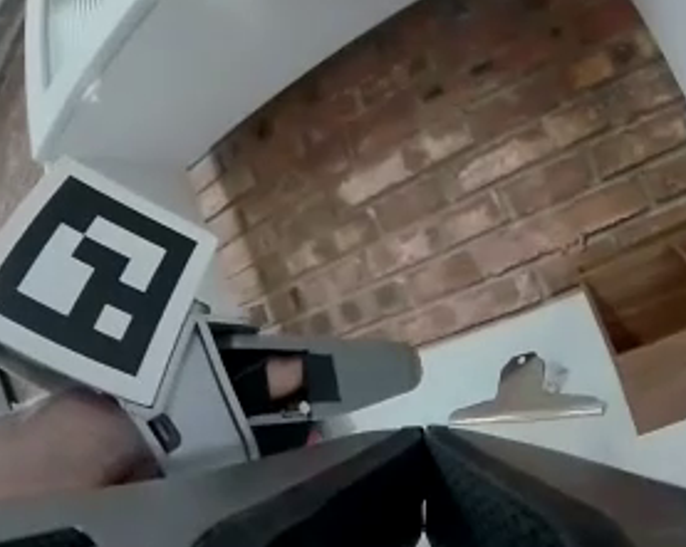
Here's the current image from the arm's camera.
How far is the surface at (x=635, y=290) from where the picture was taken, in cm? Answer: The distance between the lens and the surface at (x=635, y=290) is 28.5 cm.
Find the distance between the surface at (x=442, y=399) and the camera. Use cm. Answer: The distance from the camera to the surface at (x=442, y=399) is 45.1 cm.
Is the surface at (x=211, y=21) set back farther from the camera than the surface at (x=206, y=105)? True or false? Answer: False
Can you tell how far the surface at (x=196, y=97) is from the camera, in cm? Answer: Seen from the camera, the surface at (x=196, y=97) lies at a depth of 46.4 cm.
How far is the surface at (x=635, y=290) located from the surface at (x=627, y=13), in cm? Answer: The estimated distance from the surface at (x=627, y=13) to the surface at (x=635, y=290) is 37.3 cm.
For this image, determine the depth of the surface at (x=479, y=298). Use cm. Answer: From the look of it, the surface at (x=479, y=298) is 50.1 cm from the camera.
